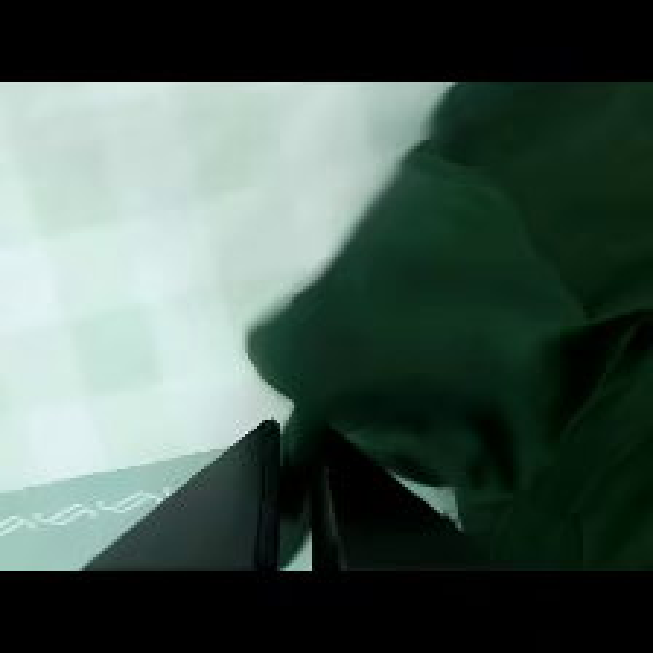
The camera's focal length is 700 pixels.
Could you work out the distance between the spot at pixel (74, 432) and the spot at pixel (115, 257), in cm? A rough figure will do. Spell it out. Nine centimetres.
Guess how far the spot at pixel (103, 179) is from the lens. Measure in cm. A rough figure will do. Spell it out. Thirty-two centimetres.
How much distance lies between the spot at pixel (103, 179) and the spot at pixel (275, 109), point to point, in cm? A rough figure will do. Spell it out. Eight centimetres.
So how far away from us is the spot at pixel (243, 223) in this picture, in cm? A rough figure will do. Spell it out. Thirty-one centimetres.
